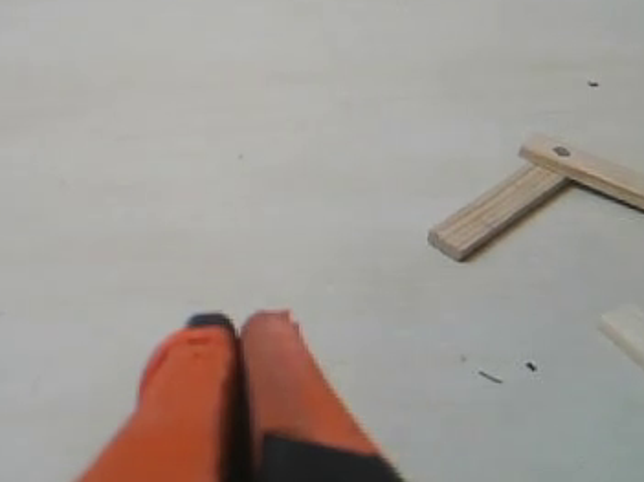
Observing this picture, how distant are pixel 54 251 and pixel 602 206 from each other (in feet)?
0.865

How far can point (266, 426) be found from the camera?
0.090 m

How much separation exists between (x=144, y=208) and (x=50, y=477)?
149 mm

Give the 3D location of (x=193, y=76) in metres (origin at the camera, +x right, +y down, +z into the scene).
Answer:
(-0.076, -0.098, 0.525)

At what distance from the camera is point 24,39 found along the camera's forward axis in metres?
0.545

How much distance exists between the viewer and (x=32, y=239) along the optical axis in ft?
1.325

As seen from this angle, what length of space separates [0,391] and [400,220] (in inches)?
7.74

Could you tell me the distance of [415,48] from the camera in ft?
1.874

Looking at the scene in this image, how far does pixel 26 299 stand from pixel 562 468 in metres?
0.216

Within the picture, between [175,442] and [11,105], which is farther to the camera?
[11,105]

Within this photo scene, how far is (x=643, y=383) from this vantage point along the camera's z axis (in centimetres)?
37.3

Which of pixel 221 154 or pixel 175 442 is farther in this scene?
pixel 221 154

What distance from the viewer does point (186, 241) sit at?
1.352 ft

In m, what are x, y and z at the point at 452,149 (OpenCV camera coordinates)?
(0.069, -0.049, 0.487)

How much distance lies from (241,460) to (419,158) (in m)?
0.383

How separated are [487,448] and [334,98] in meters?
0.241

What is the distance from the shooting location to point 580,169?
1.514 ft

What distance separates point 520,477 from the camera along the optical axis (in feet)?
1.096

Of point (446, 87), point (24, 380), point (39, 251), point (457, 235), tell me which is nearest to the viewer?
point (24, 380)

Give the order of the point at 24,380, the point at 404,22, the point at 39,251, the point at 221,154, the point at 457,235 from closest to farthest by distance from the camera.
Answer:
the point at 24,380, the point at 39,251, the point at 457,235, the point at 221,154, the point at 404,22

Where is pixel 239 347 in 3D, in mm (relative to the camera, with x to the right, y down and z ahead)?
(-10, 12, 106)

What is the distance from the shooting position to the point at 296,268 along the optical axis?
1.328ft

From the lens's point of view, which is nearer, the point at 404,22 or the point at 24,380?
the point at 24,380
